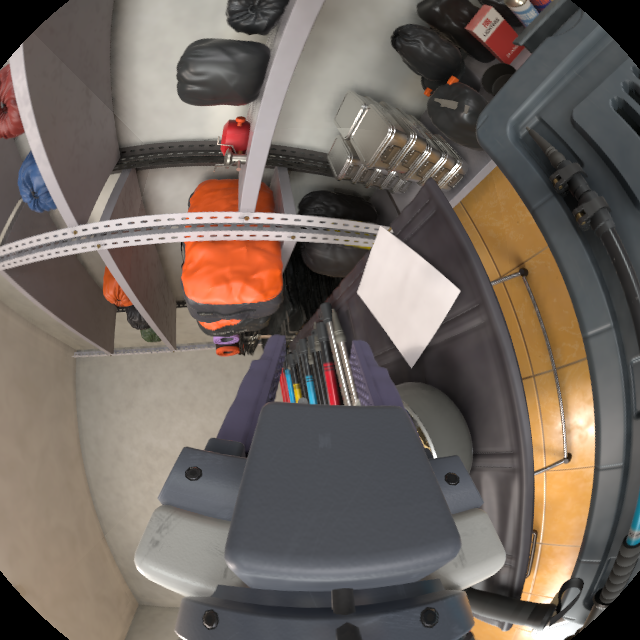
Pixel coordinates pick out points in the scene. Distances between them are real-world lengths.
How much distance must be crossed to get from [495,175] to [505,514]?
2.676ft

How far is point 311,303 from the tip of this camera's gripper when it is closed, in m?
0.812

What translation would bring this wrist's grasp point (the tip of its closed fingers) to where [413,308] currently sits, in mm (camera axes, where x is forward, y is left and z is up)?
(92, -105, 33)

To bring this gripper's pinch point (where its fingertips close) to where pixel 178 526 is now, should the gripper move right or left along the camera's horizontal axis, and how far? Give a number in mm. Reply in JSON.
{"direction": "left", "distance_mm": 28}

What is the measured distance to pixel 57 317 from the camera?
65.2 cm

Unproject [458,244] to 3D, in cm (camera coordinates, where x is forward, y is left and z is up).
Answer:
(19.6, -12.9, 7.0)

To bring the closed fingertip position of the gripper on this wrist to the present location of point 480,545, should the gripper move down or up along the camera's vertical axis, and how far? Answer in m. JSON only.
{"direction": "down", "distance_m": 0.029}

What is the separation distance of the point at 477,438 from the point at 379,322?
0.630ft

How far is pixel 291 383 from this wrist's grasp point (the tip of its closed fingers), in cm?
57.6

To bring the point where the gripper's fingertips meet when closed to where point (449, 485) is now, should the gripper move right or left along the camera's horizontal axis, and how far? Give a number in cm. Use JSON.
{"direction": "right", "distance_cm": 3.5}

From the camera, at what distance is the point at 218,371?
8.253 feet

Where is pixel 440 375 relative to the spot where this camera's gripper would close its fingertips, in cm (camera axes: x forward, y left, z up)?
(6.4, -12.8, -3.8)

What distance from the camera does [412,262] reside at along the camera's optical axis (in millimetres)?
255

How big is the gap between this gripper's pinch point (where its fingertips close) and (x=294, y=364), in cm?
50.3

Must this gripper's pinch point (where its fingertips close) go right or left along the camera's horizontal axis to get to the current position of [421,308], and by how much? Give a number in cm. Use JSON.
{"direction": "right", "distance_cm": 11.0}

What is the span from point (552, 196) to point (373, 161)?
44.0 centimetres

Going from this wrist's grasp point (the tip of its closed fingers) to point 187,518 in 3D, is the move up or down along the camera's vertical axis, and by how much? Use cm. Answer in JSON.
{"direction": "down", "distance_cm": 2.2}

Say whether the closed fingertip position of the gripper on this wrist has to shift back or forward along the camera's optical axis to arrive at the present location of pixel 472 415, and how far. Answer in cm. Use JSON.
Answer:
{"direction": "forward", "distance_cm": 2.2}

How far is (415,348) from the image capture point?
0.260m

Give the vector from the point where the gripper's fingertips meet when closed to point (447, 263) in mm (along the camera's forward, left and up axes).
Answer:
(47, -127, 75)
